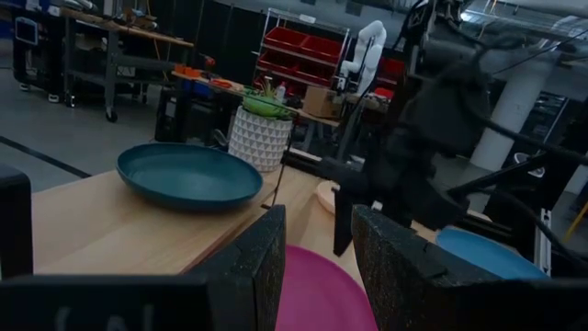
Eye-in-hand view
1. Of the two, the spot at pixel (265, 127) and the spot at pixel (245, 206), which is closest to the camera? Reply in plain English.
The spot at pixel (245, 206) is nearer the lens.
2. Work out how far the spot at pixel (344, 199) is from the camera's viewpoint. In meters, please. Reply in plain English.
About 0.346 meters from the camera.
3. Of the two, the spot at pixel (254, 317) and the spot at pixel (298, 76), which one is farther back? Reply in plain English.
Probably the spot at pixel (298, 76).
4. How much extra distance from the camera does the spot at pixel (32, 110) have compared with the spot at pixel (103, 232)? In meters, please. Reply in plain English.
About 2.802 meters.
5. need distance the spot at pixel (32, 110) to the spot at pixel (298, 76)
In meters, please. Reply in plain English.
Around 2.934 meters.
